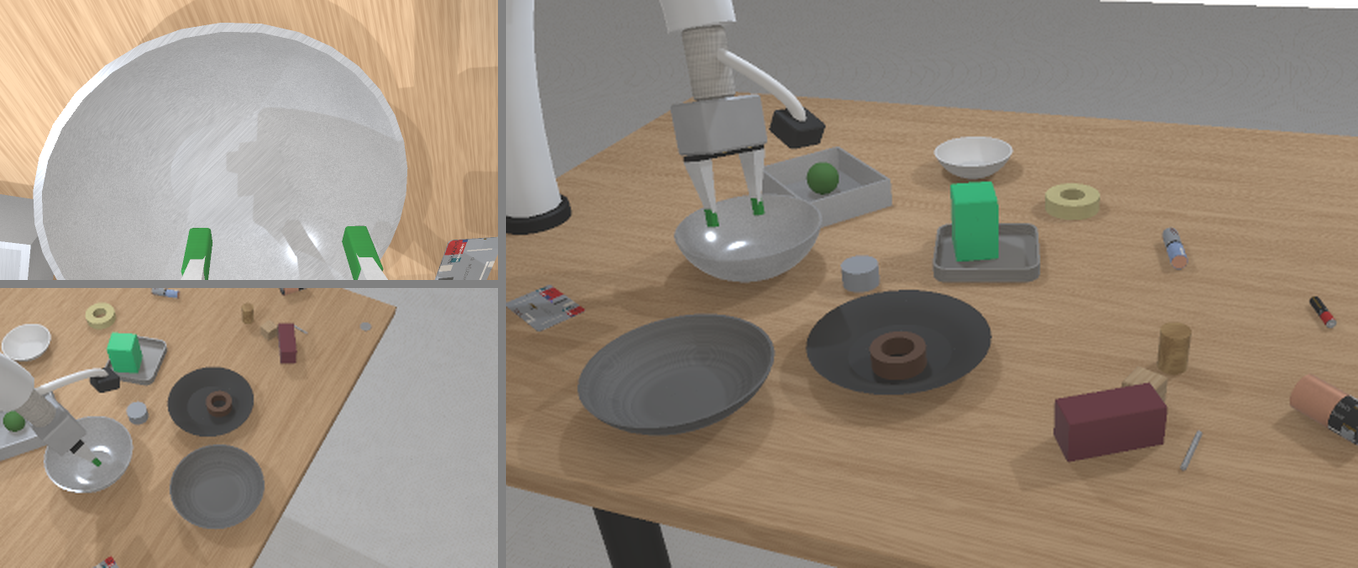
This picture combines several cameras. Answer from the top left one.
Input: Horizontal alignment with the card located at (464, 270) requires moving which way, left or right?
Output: Right.
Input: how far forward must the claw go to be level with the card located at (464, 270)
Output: About 6.5 centimeters.
